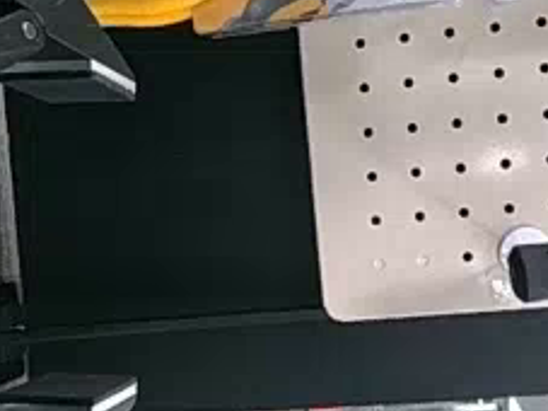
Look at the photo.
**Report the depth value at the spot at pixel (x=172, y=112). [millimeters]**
403 millimeters

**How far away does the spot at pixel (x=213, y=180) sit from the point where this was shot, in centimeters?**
39.6 centimeters

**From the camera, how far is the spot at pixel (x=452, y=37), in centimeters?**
33.1 centimeters

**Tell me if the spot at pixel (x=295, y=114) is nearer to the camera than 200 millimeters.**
nope

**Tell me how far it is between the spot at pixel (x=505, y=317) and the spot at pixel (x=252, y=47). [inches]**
10.4 inches

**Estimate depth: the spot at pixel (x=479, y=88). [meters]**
0.326 meters

